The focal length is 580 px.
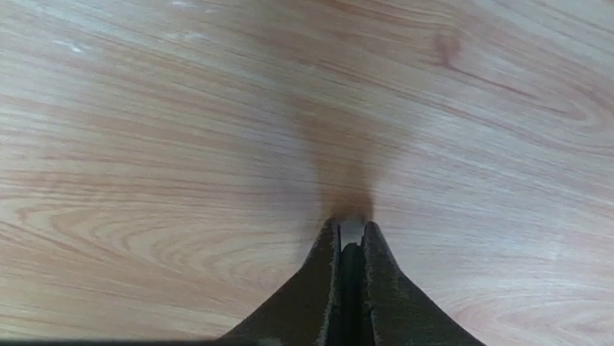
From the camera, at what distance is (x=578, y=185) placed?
13.9 cm

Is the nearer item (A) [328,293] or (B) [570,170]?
(A) [328,293]

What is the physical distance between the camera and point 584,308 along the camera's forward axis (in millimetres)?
192

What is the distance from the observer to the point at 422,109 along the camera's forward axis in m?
0.119

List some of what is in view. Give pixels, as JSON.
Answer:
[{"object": "thin dark disc", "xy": [349, 296]}]

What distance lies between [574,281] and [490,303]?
28 mm

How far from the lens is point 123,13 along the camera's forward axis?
0.102 m

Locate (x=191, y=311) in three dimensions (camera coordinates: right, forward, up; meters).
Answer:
(-0.037, 0.193, -0.045)

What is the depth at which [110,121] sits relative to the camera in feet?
0.404

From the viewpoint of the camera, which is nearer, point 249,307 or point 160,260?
point 160,260

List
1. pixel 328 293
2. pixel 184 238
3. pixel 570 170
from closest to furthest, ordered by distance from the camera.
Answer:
pixel 328 293 < pixel 570 170 < pixel 184 238

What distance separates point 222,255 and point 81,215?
3.8 cm

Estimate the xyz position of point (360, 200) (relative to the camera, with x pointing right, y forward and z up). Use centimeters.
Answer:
(1.3, 14.3, -0.7)

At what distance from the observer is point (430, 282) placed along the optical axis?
0.177 m

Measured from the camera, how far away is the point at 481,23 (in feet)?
0.333

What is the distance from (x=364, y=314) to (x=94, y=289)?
11.6 cm

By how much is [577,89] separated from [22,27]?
0.105m

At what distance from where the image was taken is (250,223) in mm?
152
